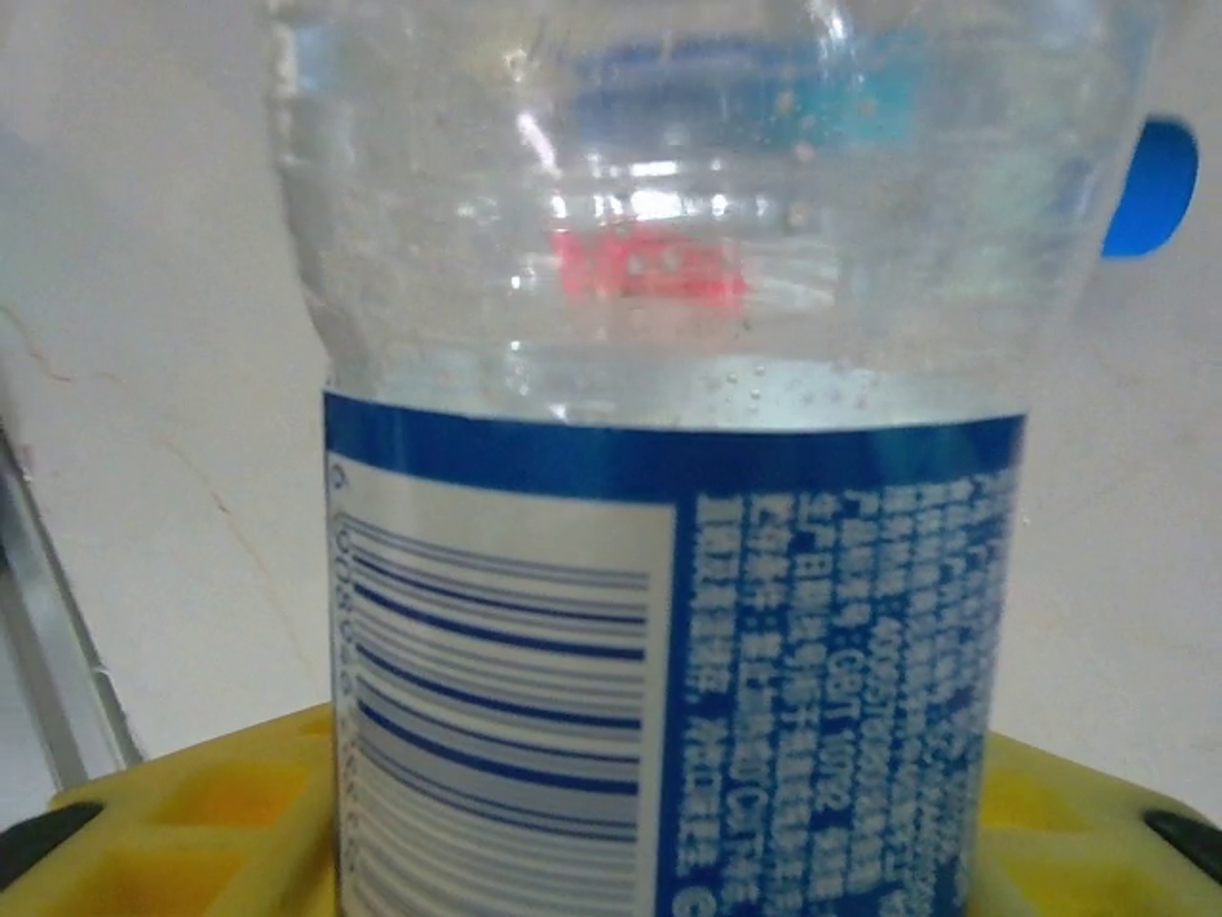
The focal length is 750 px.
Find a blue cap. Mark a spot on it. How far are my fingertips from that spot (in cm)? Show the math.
Where the fingertips would meet: pixel (618, 727), depth ≈ 9.4 cm
Blue cap: pixel (1165, 167), depth ≈ 15.6 cm
Forward = object depth − fingertip depth = 15.6 − 9.4 = 6.2 cm
Right of the fingertips ≈ 11.6 cm
Down from the fingertips ≈ -9.5 cm
Total distance = √(forward² + right² + down²) = √(6.2² + 11.6² + (-9.5)²) = 16.2 cm
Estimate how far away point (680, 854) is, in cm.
4.6
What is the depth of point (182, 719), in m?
0.209
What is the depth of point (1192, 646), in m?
0.168
